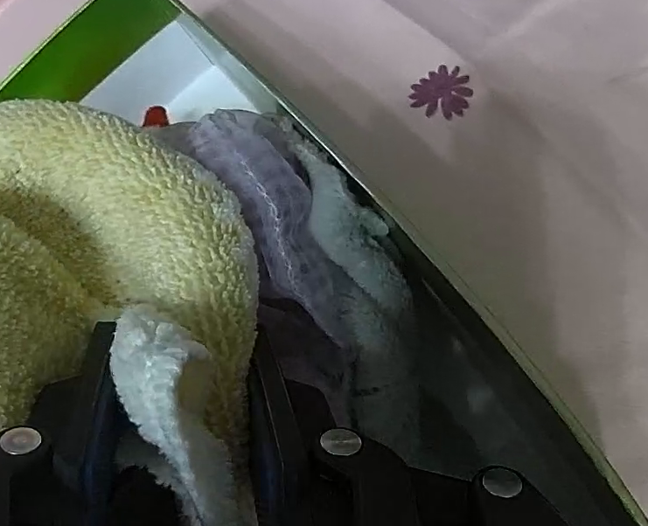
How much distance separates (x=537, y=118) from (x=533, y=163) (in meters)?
0.020

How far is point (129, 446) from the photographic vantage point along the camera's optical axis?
0.287 ft

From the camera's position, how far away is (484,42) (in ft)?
0.684

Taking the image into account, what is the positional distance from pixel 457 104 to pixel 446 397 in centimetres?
10.9

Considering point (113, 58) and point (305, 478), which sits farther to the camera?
point (113, 58)

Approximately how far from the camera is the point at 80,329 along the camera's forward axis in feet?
0.352

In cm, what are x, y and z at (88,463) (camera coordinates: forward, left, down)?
(7.2, 3.4, 3.2)

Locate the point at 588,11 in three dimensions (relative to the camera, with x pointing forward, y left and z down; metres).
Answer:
(0.198, -0.123, -0.101)

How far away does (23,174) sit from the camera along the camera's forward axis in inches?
4.30

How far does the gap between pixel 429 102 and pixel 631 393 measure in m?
0.130

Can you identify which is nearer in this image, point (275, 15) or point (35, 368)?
point (35, 368)

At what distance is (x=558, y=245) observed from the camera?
0.553 ft

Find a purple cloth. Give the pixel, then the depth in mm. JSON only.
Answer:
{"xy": [279, 199], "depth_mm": 120}

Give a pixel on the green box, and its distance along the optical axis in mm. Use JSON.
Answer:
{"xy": [87, 33], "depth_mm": 196}

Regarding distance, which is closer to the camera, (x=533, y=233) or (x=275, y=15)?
(x=533, y=233)

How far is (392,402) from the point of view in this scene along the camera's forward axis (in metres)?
0.123

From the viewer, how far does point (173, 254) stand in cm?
10.7

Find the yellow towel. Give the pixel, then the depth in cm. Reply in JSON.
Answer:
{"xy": [69, 234], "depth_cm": 11.1}

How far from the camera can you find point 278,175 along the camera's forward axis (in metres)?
0.124

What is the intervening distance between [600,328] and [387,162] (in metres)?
0.098
